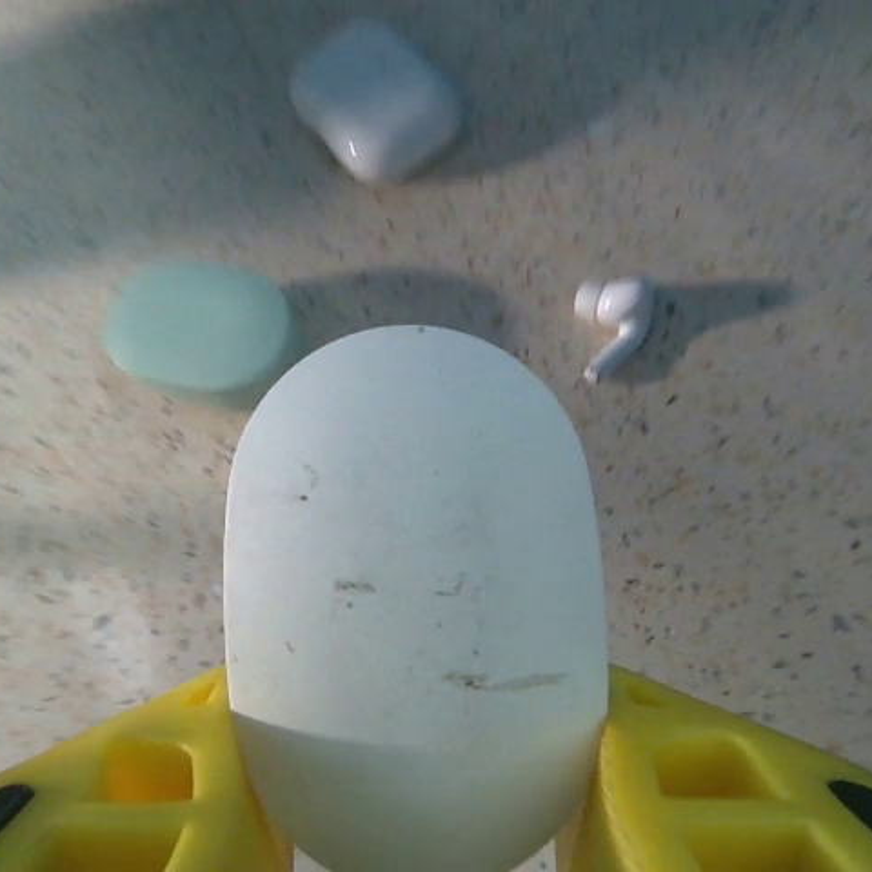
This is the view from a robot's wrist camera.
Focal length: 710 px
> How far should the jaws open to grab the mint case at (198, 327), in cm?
~4.1 cm
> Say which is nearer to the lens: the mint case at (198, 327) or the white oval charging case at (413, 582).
the white oval charging case
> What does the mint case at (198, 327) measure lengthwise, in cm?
~5.7 cm
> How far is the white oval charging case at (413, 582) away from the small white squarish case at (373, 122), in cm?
~19.5 cm
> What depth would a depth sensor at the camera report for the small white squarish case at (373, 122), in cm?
~22.7 cm
